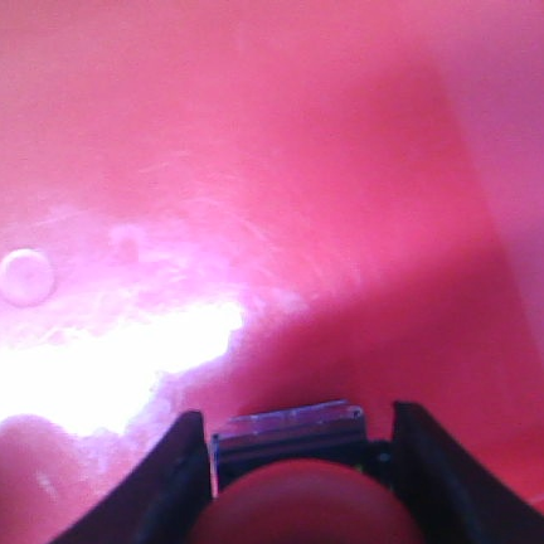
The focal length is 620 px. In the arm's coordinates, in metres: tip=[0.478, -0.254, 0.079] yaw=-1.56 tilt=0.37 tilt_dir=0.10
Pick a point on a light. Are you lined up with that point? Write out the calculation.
Light: at (88, 383)
Spot straight below the gripper: (311, 457)
Offset right in the picture ≈ -0.062 m
Offset up in the picture ≈ 0.008 m
Picture right, in the arm's axes = (cos(yaw), sin(yaw)) = (cos(-1.56), sin(-1.56)) = (0.011, -1.000)
Picture up, in the arm's axes = (-sin(yaw), cos(yaw)) = (1.000, 0.011)
Move = offset right × picture right + offset up × picture up = -0.062 × (0.011, -1.000) + 0.008 × (1.000, 0.011) = (0.007, 0.062) m
Goal = tip + move = (0.478, -0.254) + (0.007, 0.062) = (0.485, -0.192) m
Distance to move = √(0.007² + 0.062²) = 0.062 m
Lined up (within 0.02 m)? 0.062 ≥ 0.02, so no
